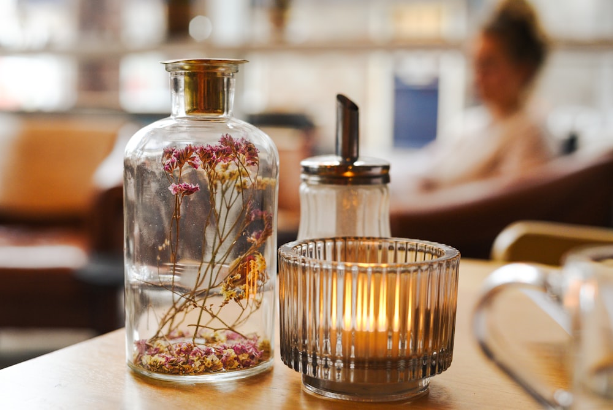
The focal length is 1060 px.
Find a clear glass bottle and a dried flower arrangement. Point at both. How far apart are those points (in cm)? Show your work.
Clear glass bottle: pixel (200, 234), depth ≈ 56.9 cm
Dried flower arrangement: pixel (216, 263), depth ≈ 57.1 cm
Difference across the image ≈ 1.8 cm
Depth difference = 57.1 − 56.9 = 0.2 cm
Straight-line distance = √(difference across the image² + depth difference²) = √(1.8² + 0.2²) = 1.8 cm
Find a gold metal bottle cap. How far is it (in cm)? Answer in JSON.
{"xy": [205, 83], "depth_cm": 57.6}
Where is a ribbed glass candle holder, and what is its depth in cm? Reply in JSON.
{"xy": [367, 315], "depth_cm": 53.1}
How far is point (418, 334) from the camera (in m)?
0.536
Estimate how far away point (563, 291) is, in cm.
45.2
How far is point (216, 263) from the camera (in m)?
0.571
